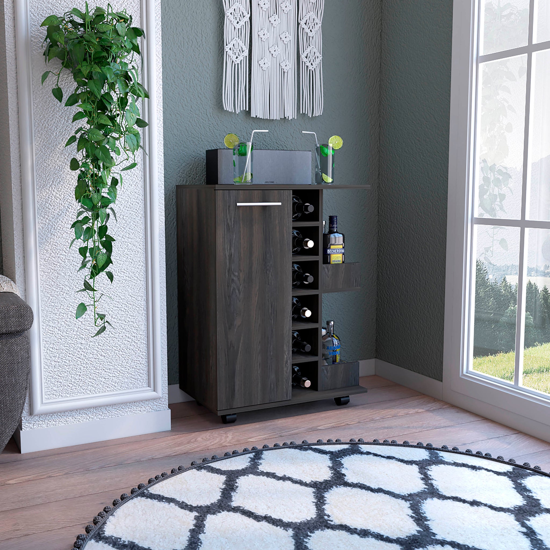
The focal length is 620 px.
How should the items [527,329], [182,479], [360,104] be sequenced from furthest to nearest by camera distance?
[360,104], [527,329], [182,479]

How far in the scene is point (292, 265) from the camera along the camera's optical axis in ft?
8.77

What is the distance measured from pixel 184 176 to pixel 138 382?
0.96 meters

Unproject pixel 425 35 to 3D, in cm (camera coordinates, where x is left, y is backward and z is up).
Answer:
(-72, -294, 114)

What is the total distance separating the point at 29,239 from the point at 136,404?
0.78 m

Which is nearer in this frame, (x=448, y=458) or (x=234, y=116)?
(x=448, y=458)

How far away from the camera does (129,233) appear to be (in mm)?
2416

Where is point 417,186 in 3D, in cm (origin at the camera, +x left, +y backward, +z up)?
(-71, -305, 44)

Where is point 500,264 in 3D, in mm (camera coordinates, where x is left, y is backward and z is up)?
(-957, -2605, 43)

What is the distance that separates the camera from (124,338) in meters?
2.45

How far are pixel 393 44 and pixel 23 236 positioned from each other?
2.05m

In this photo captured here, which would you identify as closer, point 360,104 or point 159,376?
point 159,376

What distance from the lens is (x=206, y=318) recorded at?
2.58 m

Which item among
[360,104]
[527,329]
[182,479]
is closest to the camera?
[182,479]

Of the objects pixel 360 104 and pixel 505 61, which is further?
pixel 360 104

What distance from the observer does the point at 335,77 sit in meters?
3.13

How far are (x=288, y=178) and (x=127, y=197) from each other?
0.74 meters

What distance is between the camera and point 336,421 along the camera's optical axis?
2.66 meters

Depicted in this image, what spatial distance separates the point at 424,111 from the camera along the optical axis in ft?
9.75

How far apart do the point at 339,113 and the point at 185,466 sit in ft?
6.29

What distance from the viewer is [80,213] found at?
7.01 feet

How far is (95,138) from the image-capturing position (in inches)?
82.0

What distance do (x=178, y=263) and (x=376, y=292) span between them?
116cm
